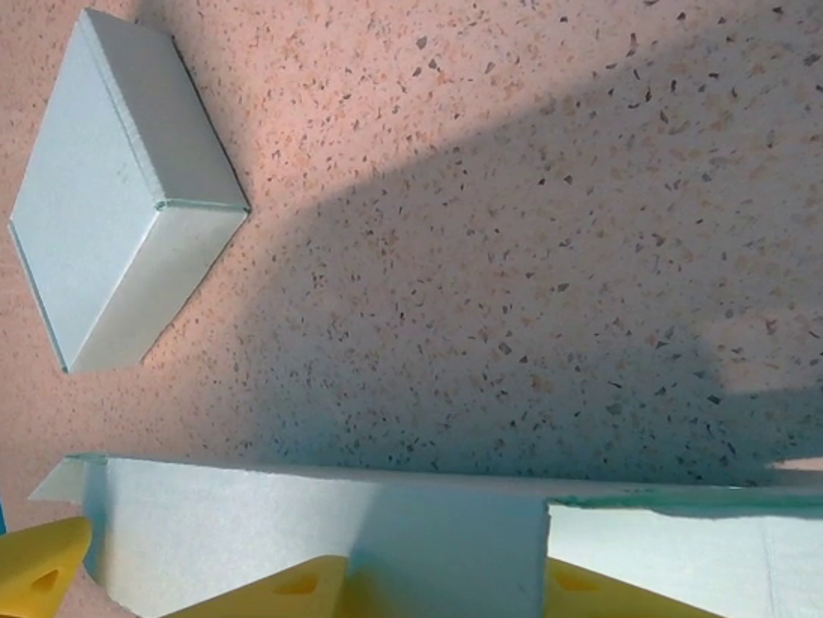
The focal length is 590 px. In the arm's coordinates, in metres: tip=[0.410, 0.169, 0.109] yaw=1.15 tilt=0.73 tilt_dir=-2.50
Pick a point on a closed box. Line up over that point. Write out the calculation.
Closed box: at (116, 248)
Going straight down, the gripper lands at: (434, 585)
Error right in the image ≈ -0.220 m
Error up in the image ≈ 0.067 m
Image right, in the arm's axes = (cos(yaw), sin(yaw)) = (cos(1.15), sin(1.15)) = (0.408, 0.913)
Image up, in the arm's axes = (-sin(yaw), cos(yaw)) = (-0.913, 0.408)
Move = error right × image right + error up × image up = -0.220 × (0.408, 0.913) + 0.067 × (-0.913, 0.408) = (-0.151, -0.174) m
Target = tip + move = (0.410, 0.169) + (-0.151, -0.174) = (0.259, -0.005) m
Distance to move = √((-0.151)² + (-0.174)²) = 0.230 m
Lined up before moving (within 0.02 m)? 0.230 ≥ 0.02, so no
